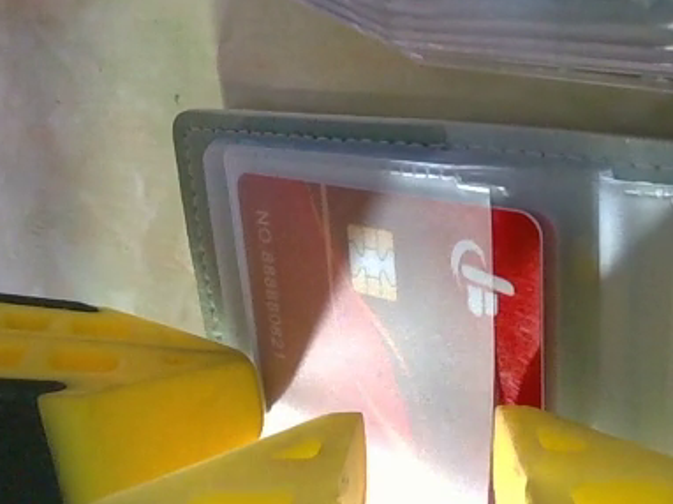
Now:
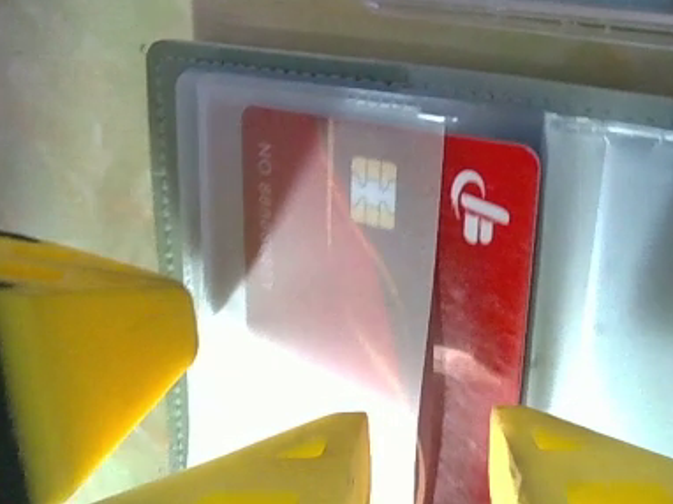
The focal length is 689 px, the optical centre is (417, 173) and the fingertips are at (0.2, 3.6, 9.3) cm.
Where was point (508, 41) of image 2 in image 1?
[577, 93]
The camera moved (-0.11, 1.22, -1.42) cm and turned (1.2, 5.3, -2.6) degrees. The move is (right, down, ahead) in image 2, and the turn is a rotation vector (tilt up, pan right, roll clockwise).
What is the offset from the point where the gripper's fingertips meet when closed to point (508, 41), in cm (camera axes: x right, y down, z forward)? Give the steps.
In image 1: (577, 93)
Lens distortion: small
Corrected for the turn = (577, 93) rotated by (-1.2, -5.3, 2.6) degrees = (514, 115)
Parallax in y = 115 − 41 = 74 px
Pixels from centre = 115 − 173 = -58 px
Depth = (focal length × move down − pixels from centre × move ahead) / parallax = (689 × 1.22 − (-58) × (-1.42)) / 74 = (840.58 − 82.36) / 74 = 758.22 / 74 = 10.2 cm
Right of the camera = (x − centre x) × depth / focal length = (508 − 417) × 10.2 / 689 = 1.3 cm
Down from the camera = (y − centre y) × depth / focal length = (41 − 173) × 10.2 / 689 = -2.0 cm
Offset = (right, down, depth) − fingertips = (1.3, -2.0, 10.2) − (0.2, 3.6, 9.3) = (1.1, -5.6, 0.9) cm
Would closing now pinch that exact spot? no
